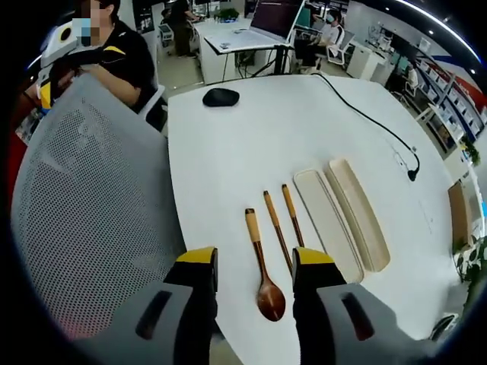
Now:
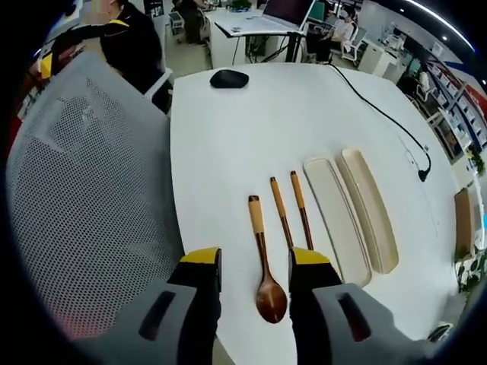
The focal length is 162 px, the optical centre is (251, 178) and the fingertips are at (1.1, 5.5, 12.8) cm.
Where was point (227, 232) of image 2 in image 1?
[226, 242]
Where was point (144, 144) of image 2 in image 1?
[145, 164]
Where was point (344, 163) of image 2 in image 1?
[331, 173]
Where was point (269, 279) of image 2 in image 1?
[268, 281]
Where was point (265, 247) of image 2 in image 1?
[263, 254]
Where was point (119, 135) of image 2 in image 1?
[121, 157]
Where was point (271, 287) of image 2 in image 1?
[270, 288]
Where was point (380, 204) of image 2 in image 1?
[367, 208]
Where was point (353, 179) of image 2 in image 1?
[340, 187]
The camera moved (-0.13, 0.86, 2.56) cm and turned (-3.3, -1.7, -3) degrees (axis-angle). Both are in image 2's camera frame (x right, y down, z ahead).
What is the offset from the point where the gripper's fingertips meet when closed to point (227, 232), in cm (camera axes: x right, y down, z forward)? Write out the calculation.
Match in image 1: (226, 242)
Lens distortion: small
Corrected for the turn = (226, 242) rotated by (3.3, 1.7, 3) degrees = (228, 230)
Parallax in y = 230 - 232 = -2 px, too small to triangulate
Depth by eye ≈ 21.4 cm
Right of the camera ≈ -3.4 cm
Down from the camera ≈ 7.5 cm
From the fingertips = (right, down, depth) - fingertips = (-3.4, 7.5, 21.4) - (1.1, 5.5, 12.8) = (-4.5, 2.0, 8.6) cm
Would the fingertips close on that exact spot? no
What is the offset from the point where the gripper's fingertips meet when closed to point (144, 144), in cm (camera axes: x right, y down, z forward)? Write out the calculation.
Match in image 1: (145, 164)
Lens distortion: too large to triangulate
Depth by eye ≈ 24.7 cm
Right of the camera ≈ -19.7 cm
Down from the camera ≈ -6.3 cm
From the fingertips = (right, down, depth) - fingertips = (-19.7, -6.3, 24.7) - (1.1, 5.5, 12.8) = (-20.8, -11.8, 11.9) cm
Would the fingertips close on that exact spot? no
